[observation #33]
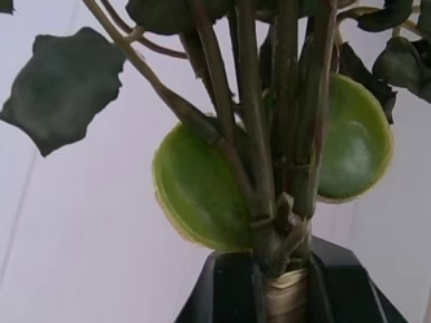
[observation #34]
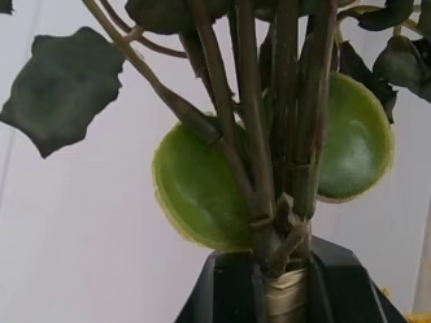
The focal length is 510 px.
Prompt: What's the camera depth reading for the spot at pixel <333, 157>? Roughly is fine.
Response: 93mm

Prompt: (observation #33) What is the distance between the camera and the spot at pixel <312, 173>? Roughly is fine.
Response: 88mm

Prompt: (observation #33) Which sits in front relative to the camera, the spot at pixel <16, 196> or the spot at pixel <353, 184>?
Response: the spot at pixel <353, 184>

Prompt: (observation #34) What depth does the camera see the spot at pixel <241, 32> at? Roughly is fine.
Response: 87mm

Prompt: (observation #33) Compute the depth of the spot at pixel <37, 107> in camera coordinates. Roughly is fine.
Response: 96mm

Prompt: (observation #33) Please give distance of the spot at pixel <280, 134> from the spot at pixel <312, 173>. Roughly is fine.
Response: 9mm

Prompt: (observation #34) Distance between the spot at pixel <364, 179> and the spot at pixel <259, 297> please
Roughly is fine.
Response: 34mm

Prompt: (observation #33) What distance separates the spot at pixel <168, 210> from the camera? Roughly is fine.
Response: 95mm

